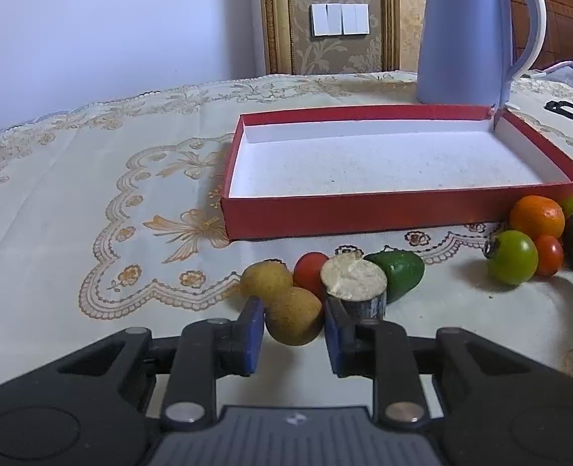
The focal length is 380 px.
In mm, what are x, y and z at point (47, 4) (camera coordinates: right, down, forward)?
(-616, -567, 673)

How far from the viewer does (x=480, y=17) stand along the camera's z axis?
1.320 ft

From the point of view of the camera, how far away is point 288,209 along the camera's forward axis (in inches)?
9.79

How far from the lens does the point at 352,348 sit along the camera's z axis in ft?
0.323

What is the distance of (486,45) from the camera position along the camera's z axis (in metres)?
0.421

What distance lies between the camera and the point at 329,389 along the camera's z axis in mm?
166

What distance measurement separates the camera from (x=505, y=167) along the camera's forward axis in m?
0.334

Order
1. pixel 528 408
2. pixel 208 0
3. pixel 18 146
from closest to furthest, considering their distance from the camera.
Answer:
1. pixel 528 408
2. pixel 18 146
3. pixel 208 0

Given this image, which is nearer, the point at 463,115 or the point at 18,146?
the point at 463,115

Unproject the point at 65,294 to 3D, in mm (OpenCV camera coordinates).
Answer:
(-153, 44, 225)

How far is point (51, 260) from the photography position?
0.257m

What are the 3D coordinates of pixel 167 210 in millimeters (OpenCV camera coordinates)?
(-100, -19, 305)

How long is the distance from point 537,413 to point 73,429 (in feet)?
0.279

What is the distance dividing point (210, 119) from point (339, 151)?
0.688ft

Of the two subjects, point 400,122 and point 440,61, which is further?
point 440,61

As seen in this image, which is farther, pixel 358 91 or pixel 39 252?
pixel 358 91

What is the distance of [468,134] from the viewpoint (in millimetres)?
400

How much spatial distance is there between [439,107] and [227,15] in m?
0.724

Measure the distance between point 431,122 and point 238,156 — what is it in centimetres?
23.0

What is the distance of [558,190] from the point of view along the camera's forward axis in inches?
9.56

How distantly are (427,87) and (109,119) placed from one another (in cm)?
49.8

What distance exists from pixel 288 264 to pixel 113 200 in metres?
0.192

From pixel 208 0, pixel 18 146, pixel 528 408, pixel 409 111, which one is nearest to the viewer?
pixel 528 408
